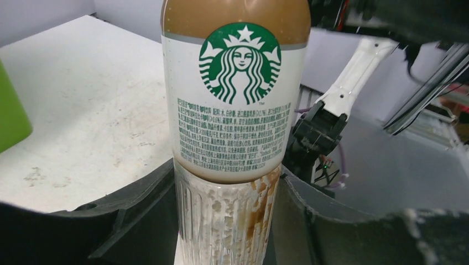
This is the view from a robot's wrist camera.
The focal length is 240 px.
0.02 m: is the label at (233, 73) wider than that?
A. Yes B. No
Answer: A. Yes
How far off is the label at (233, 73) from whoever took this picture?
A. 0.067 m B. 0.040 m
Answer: A. 0.067 m
